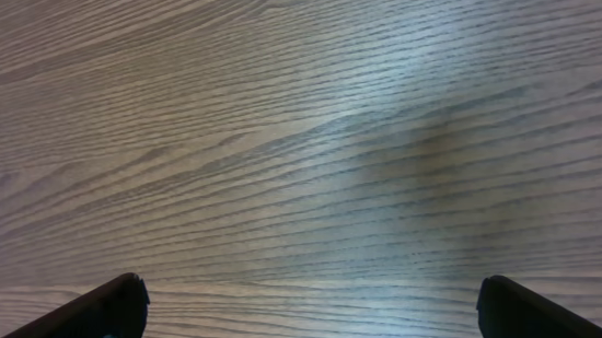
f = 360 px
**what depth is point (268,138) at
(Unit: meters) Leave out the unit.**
0.263

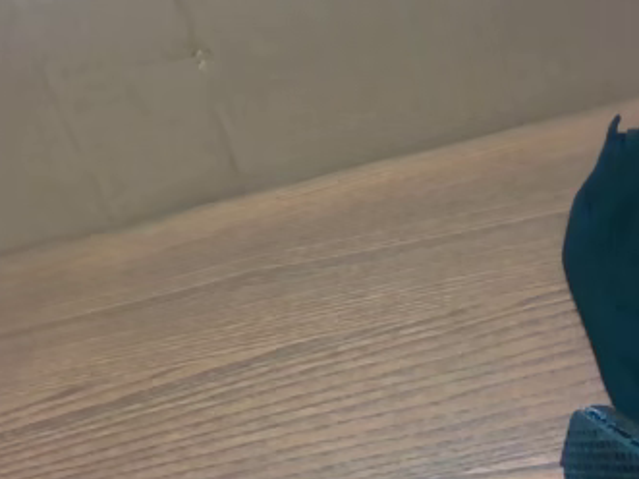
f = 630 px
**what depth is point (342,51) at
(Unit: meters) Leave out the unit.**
0.590

